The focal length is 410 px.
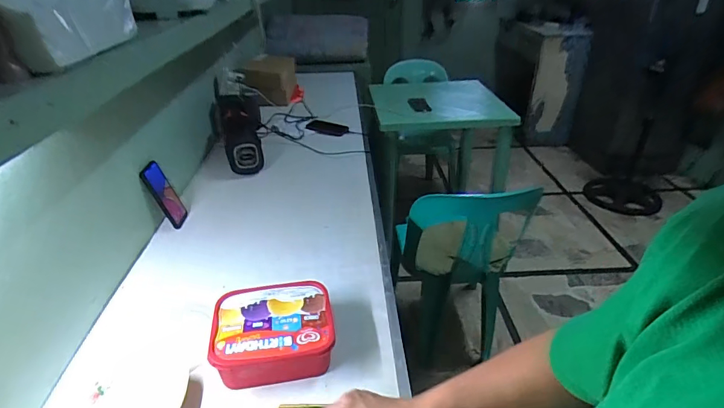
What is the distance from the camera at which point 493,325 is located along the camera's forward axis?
1452mm

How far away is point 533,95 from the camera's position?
245.8 cm

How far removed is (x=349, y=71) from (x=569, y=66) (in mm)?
1359

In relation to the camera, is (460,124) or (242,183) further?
(460,124)

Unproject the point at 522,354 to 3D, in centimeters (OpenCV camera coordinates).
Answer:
(16.7, 15.6, 43.1)

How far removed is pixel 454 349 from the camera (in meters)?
1.648

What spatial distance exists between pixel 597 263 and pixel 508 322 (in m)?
0.711

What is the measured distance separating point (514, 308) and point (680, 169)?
4.810 ft

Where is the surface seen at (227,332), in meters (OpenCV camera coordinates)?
(-0.217, 0.207, 0.670)

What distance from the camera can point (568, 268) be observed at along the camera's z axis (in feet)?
6.196

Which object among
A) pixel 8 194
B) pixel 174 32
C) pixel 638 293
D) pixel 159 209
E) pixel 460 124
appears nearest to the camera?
pixel 638 293

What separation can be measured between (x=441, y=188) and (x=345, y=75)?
936 millimetres

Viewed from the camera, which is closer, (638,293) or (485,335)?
(638,293)

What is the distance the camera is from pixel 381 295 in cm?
81.7

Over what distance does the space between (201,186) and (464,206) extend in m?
0.723

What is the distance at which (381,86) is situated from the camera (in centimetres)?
201.9

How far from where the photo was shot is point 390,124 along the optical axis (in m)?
1.665

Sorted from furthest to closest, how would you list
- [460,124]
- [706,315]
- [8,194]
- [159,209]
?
[460,124] > [159,209] > [8,194] > [706,315]

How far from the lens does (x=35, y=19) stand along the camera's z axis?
397mm

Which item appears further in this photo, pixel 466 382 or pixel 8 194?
pixel 8 194

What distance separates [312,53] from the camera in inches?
85.62

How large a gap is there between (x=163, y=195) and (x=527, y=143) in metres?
2.253

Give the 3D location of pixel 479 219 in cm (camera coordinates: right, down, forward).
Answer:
(31.9, 4.2, 112.6)
